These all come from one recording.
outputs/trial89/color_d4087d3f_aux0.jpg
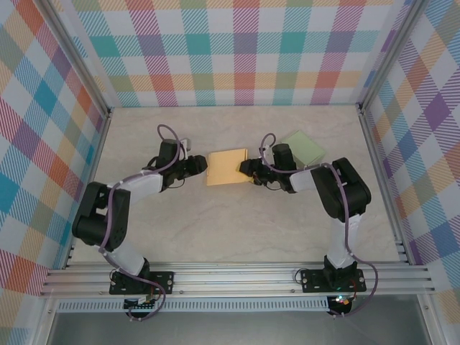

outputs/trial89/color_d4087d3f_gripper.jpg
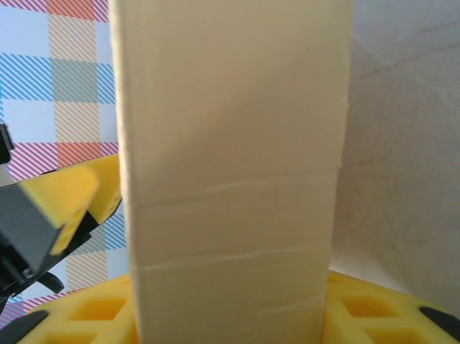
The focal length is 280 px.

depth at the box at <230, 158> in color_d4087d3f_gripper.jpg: 6.0 centimeters
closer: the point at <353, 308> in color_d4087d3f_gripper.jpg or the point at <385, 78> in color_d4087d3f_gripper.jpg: The point at <353, 308> in color_d4087d3f_gripper.jpg
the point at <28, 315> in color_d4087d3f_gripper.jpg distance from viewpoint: 6.3 centimeters
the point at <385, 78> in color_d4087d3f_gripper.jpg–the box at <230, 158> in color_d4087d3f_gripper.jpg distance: 6.9 centimeters
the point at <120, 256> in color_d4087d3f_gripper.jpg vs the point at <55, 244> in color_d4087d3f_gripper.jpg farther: The point at <120, 256> in color_d4087d3f_gripper.jpg
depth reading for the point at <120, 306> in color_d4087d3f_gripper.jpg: 6.9 centimeters
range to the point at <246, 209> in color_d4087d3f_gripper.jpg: 6.2 centimeters
